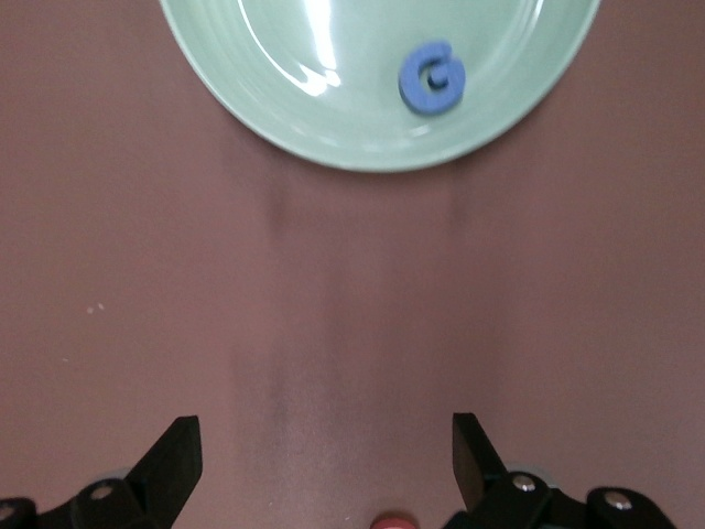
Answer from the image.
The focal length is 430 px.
How far off is the pale green plate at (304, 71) from the fingertips in each gripper direction in m? Reply in plain English.

0.014 m to the left, 0.150 m up and 0.066 m forward in the gripper frame.

